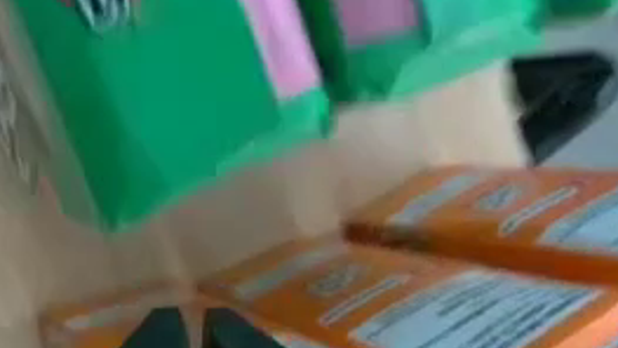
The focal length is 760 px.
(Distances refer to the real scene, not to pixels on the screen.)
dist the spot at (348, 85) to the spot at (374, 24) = 0.4in.
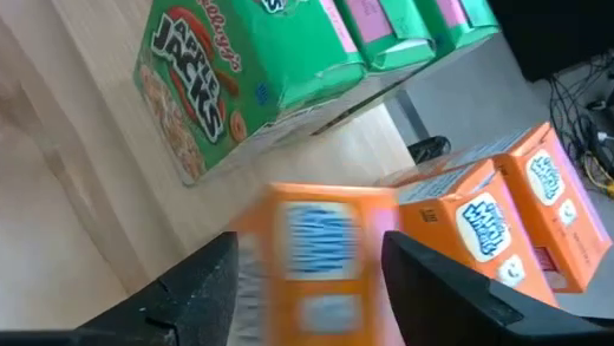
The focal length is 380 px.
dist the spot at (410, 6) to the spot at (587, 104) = 117.6in.
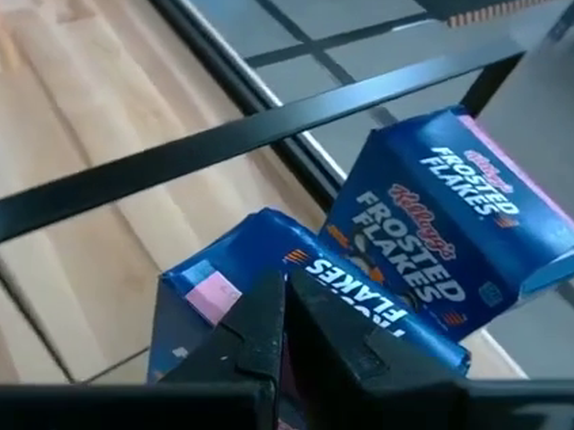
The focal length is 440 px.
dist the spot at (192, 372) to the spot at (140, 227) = 10.1in.
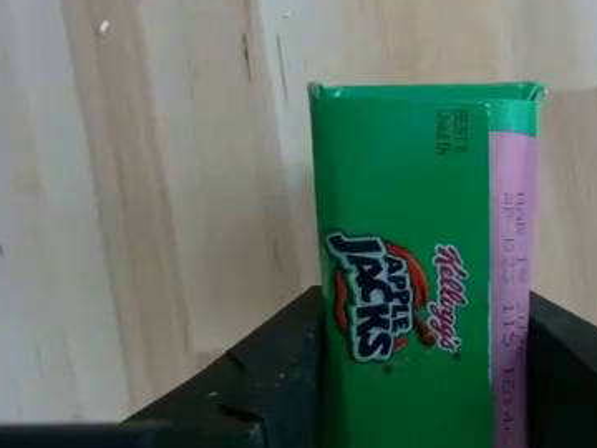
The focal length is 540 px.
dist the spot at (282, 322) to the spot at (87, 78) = 6.5in.
